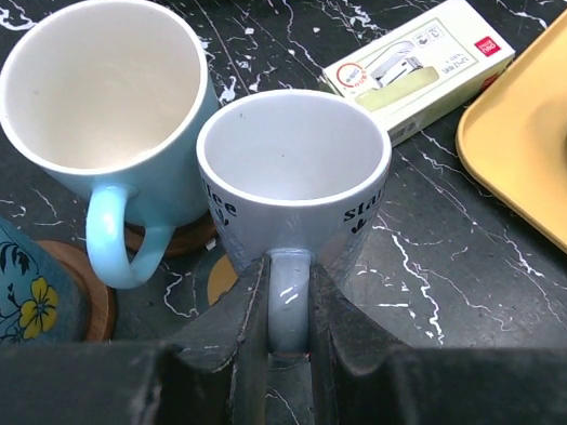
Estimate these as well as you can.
For the round orange wooden coaster at 220,279 and the grey ceramic mug at 292,169, which is farther from the camera?
=> the round orange wooden coaster
Range to the spot at pixel 465,270 (cm)?
=> 24.7 centimeters
I'm wondering how far the spot at pixel 186,269 is from the round orange wooden coaster at 220,279. In cm, please.
=> 2.1 centimeters
Which is nearest the camera out of the spot at pixel 486,262 and the spot at pixel 228,231?
=> the spot at pixel 228,231
What's the camera's distance to the spot at pixel 121,127 (cm)?
=> 23.0 centimeters
Can you tell me which is farther away, the spot at pixel 186,269 or the spot at pixel 312,40?
=> the spot at pixel 312,40
Let me know the depth of the spot at pixel 74,261. In cm, please.
=> 24.9 centimeters
how far away is the grey ceramic mug at 292,169 from the spot at pixel 228,231
In cm, please.
=> 4.6 centimeters
